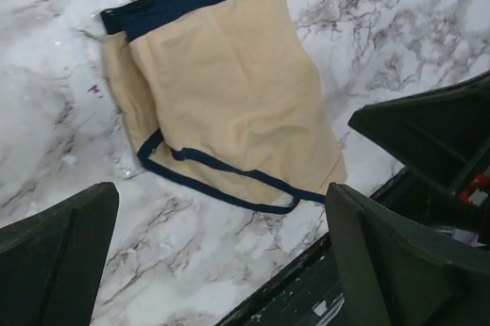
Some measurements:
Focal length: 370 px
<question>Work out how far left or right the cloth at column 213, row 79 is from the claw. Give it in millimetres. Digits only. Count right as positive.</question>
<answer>-11</answer>
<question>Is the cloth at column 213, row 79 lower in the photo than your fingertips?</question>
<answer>no</answer>
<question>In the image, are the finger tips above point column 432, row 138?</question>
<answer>no</answer>
